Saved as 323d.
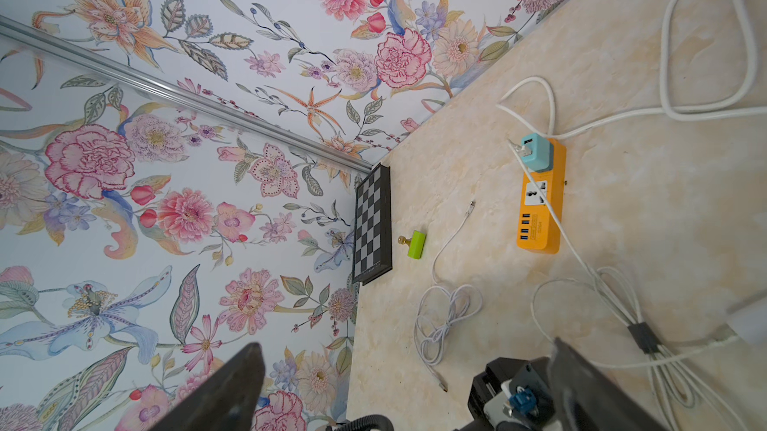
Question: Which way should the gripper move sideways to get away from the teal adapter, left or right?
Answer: Left

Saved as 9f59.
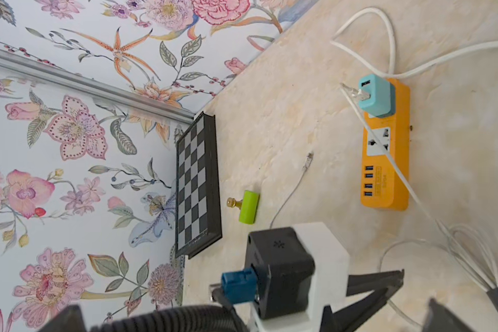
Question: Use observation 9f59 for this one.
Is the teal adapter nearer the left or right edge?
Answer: Right

